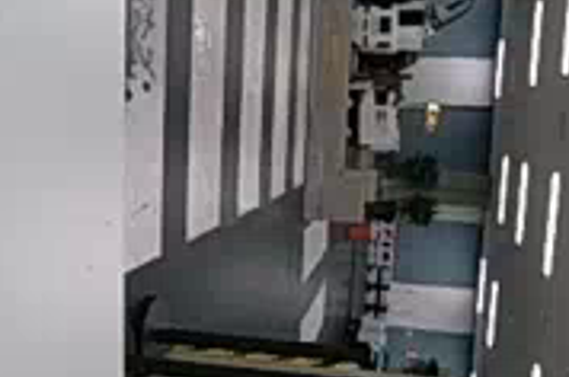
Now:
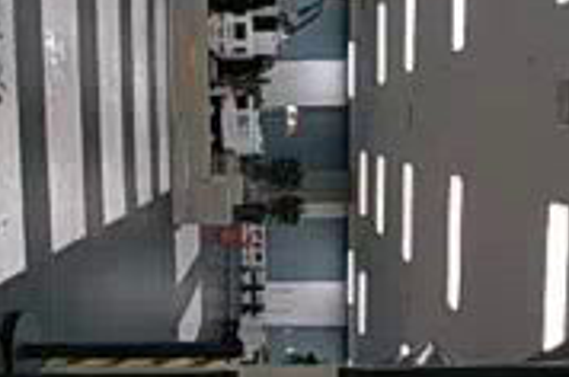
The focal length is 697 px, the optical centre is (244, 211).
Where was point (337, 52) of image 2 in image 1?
[485, 50]
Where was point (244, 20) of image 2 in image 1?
[390, 14]
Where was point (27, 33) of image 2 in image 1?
[178, 22]
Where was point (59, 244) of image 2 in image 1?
[193, 232]
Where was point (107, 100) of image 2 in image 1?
[248, 91]
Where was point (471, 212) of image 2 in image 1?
out of view
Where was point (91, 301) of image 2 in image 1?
[219, 290]
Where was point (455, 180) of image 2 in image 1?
out of view
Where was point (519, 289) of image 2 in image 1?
out of view
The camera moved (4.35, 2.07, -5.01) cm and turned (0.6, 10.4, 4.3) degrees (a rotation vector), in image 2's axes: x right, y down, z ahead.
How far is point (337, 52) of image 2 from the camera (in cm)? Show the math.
In image 1: (485, 50)
Lens distortion: small
Corrected for the turn = (485, 50) rotated by (-0.6, -10.4, -4.3) degrees = (338, 52)
Parallax in x = 338 - 337 = 1 px, too small to triangulate
Depth by eye ≈ 1161.6 cm
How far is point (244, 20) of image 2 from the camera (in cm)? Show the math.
In image 1: (390, 14)
Lens distortion: small
Corrected for the turn = (390, 14) rotated by (-0.6, -10.4, -4.3) degrees = (247, 20)
Parallax in x = 247 - 244 = 3 px, too small to triangulate
Depth by eye ≈ 896.8 cm
